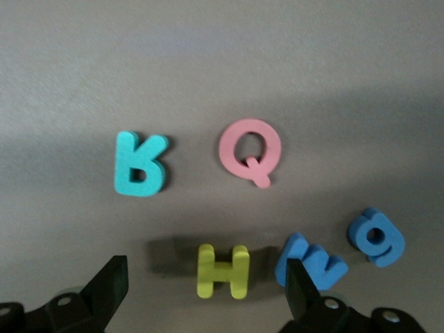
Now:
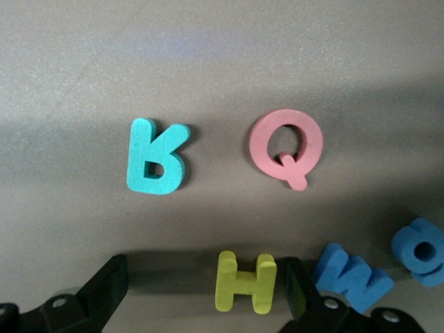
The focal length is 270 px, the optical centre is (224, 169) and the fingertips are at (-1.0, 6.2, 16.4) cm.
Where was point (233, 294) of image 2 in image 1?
[212, 282]
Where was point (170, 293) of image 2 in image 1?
[157, 284]
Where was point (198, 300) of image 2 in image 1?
[182, 288]
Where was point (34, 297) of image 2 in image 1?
[36, 294]
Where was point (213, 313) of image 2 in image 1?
[196, 300]
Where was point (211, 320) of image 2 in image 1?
[194, 306]
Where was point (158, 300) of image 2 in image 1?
[147, 290]
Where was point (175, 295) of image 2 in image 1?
[162, 286]
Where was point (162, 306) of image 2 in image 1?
[151, 296]
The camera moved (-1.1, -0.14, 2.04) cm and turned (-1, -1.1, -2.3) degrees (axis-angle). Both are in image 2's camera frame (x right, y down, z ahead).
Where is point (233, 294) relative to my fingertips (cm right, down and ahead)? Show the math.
Match in image 1: (212, 282)
Lens distortion: small
With the camera's turn undone = (212, 282) rotated by (1, 1.1, 2.3) degrees = (213, 276)
Shift in x = 213 − 233 = -20 px
Pixels from centre = 213 − 224 = -11 px
Depth = (focal length × move right − pixels from centre × move ahead) ÷ shift = (270 × (-1.1) − (-11) × 2.04) ÷ (-20) = (-297 − (-22.44)) ÷ (-20) = -274.56 ÷ (-20) = 13.7 cm
Right of the camera = (x − centre x) × depth ÷ focal length = (233 − 224) × 13.7 ÷ 270 = 0.5 cm
Down from the camera = (y − centre y) × depth ÷ focal length = (294 − 169) × 13.7 ÷ 270 = 6.3 cm
From the fingertips = (right, down, depth) − fingertips = (0.5, 6.3, 13.7) − (-1.0, 6.2, 16.4) = (1.5, 0.1, -2.7) cm
Between the fingers? maybe
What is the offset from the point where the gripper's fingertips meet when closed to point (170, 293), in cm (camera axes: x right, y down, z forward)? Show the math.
Match in image 1: (157, 284)
Lens distortion: small
With the camera's turn undone = (157, 284) rotated by (1, 1.1, 2.3) degrees = (159, 275)
Shift in y = 275 − 293 = -18 px
Pixels from centre = 275 − 169 = 106 px
Depth = (focal length × move down − pixels from centre × move ahead) ÷ shift = (270 × (-0.14) − 106 × 2.04) ÷ (-18) = (-37.8 − 216.24) ÷ (-18) = -254.04 ÷ (-18) = 14.1 cm
Right of the camera = (x − centre x) × depth ÷ focal length = (170 − 224) × 14.1 ÷ 270 = -2.8 cm
Down from the camera = (y − centre y) × depth ÷ focal length = (293 − 169) × 14.1 ÷ 270 = 6.5 cm
From the fingertips = (right, down, depth) − fingertips = (-2.8, 6.5, 14.1) − (-1.0, 6.2, 16.4) = (-1.8, 0.3, -2.3) cm
Between the fingers? yes
